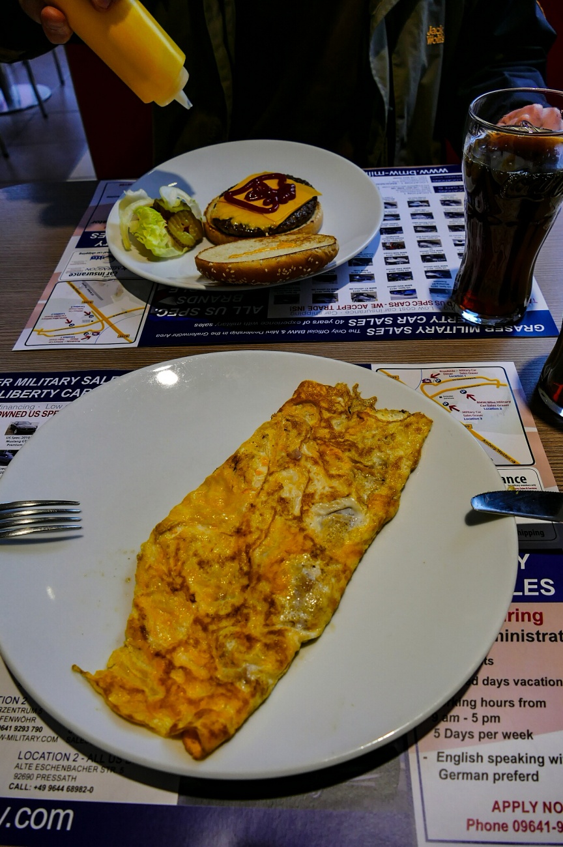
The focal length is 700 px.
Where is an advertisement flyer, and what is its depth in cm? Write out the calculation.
Position in the image: (288, 309)
Edge pixels: (34, 309), (534, 284)
Size in the image = √((534 - 34)² + (309 - 284)²) = 501 px
True size ≈ 42.0 cm
Distance = focal length · true size / size in the image = 700 · 42.0 / 501 = 58.7 cm
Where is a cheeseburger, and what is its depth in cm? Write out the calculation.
Position in the image: (263, 208)
Edge pixels: (204, 219), (317, 199)
Size in the image = √((317 - 204)² + (219 - 199)²) = 115 px
True size ≈ 10.2 cm
Distance = focal length · true size / size in the image = 700 · 10.2 / 115 = 62.1 cm
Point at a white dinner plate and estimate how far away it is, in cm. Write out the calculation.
Position in the image: (235, 165)
Edge pixels: (108, 223), (373, 183)
Size in the image = √((373 - 108)² + (223 - 183)²) = 268 px
True size ≈ 26.0 cm
Distance = focal length · true size / size in the image = 700 · 26.0 / 268 = 67.9 cm
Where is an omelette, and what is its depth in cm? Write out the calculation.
Position in the image: (257, 564)
Edge pixels: (138, 722), (374, 399)
Size in the image = √((374 - 138)² + (722 - 399)²) = 400 px
True size ≈ 22.4 cm
Distance = focal length · true size / size in the image = 700 · 22.4 / 400 = 39.2 cm
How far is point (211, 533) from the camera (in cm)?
40.4
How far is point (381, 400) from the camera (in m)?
0.458
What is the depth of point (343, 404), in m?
0.455
